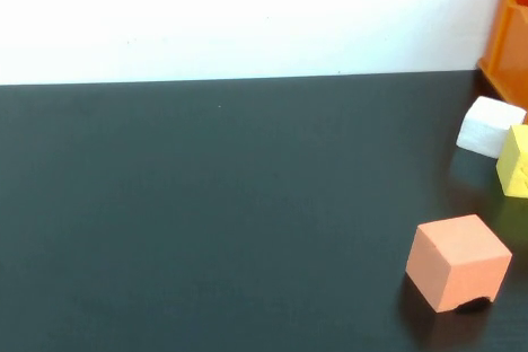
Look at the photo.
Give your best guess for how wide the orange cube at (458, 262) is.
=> Close to 6.0 cm.
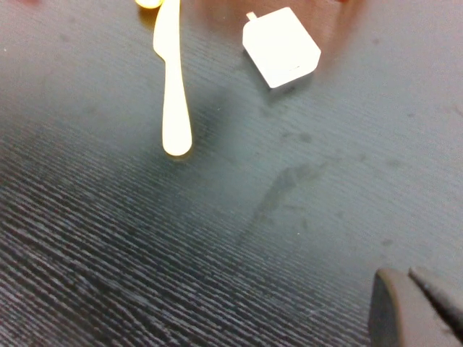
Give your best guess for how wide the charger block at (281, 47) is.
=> Close to 5.0 cm.
